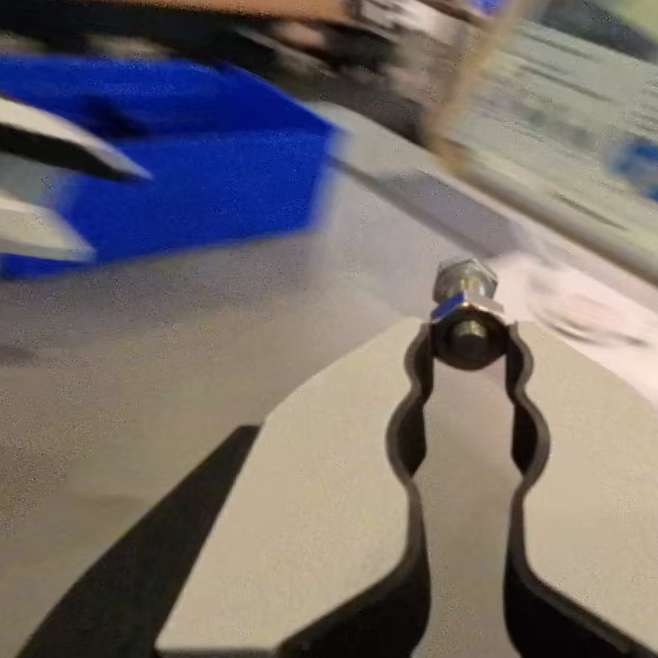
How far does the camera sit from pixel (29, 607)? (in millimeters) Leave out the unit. 291
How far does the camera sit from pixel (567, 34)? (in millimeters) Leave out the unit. 433
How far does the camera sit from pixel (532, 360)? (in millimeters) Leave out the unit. 105
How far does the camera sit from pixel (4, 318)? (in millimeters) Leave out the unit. 470
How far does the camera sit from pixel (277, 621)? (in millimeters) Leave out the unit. 66
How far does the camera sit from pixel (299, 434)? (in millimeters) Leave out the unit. 95
